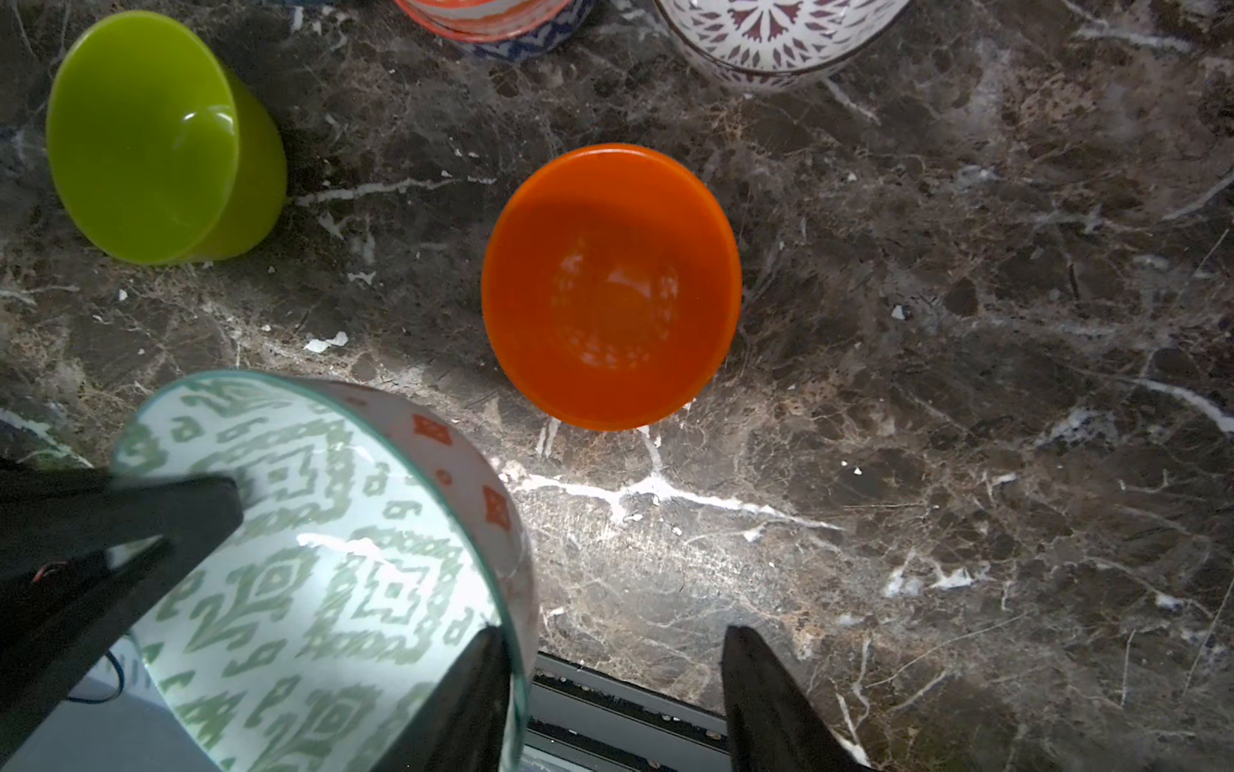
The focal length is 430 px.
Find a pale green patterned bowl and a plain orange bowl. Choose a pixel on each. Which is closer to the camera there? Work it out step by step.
Pale green patterned bowl: at (321, 574), depth: about 14.3 cm
Plain orange bowl: at (611, 286), depth: about 22.3 cm
Depths: 14.3 < 22.3
Closer to the camera: pale green patterned bowl
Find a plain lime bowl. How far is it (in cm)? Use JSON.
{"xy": [153, 134], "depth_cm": 24.9}
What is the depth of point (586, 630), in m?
0.26
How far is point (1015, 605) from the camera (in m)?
0.23
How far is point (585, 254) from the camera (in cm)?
21.9
